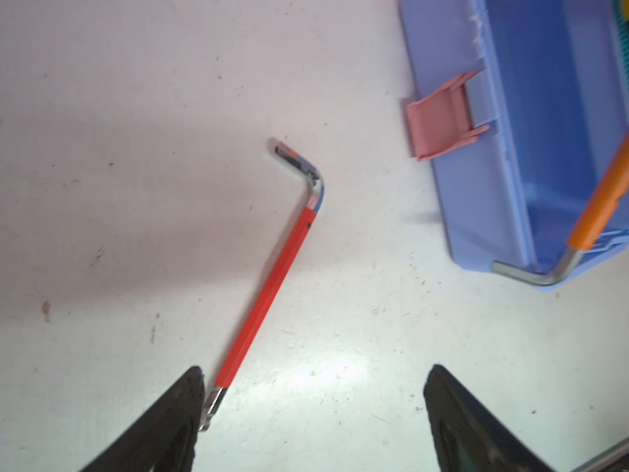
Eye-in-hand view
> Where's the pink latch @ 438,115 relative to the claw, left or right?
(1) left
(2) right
(2)
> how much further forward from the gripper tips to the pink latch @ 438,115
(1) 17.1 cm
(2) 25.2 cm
(1)
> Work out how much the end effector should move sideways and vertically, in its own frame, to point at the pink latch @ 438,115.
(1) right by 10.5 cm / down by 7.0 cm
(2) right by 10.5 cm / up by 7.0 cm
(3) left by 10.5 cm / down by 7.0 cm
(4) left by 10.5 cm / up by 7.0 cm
(2)
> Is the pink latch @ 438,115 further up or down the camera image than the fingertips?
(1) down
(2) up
(2)
